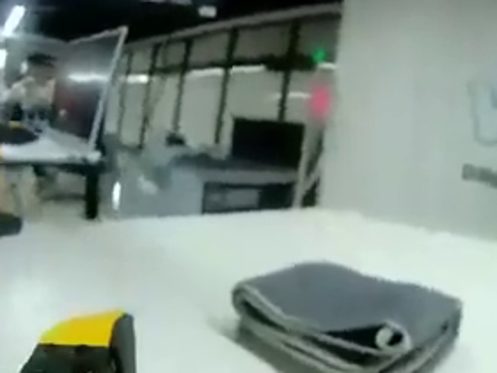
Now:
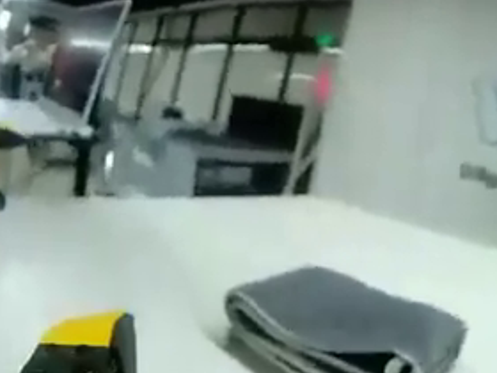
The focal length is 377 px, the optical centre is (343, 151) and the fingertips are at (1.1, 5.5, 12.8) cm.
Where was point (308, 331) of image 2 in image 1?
[309, 314]
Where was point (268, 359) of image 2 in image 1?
[276, 345]
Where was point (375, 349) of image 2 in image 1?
[370, 323]
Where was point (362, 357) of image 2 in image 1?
[360, 333]
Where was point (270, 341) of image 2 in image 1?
[276, 328]
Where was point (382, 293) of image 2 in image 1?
[377, 278]
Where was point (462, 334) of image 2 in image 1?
[459, 312]
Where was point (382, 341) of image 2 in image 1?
[376, 316]
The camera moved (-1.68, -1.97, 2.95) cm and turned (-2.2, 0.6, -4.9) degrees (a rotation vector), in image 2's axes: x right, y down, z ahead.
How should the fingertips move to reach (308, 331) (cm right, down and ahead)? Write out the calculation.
Same point in image 1: (309, 314)
Lens distortion: too large to triangulate
Estimated depth ≈ 29.3 cm
Right of the camera ≈ -2.9 cm
Down from the camera ≈ 15.2 cm
From the fingertips = (right, down, depth) - fingertips = (-2.9, 15.2, 29.3) - (1.1, 5.5, 12.8) = (-4.0, 9.7, 16.5) cm
Between the fingers? no
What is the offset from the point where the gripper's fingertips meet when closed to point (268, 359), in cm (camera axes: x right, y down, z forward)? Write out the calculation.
Same point in image 1: (276, 345)
Lens distortion: too large to triangulate
Estimated depth ≈ 27.7 cm
Right of the camera ≈ -6.3 cm
Down from the camera ≈ 17.4 cm
From the fingertips = (right, down, depth) - fingertips = (-6.3, 17.4, 27.7) - (1.1, 5.5, 12.8) = (-7.4, 11.9, 14.9) cm
Between the fingers? no
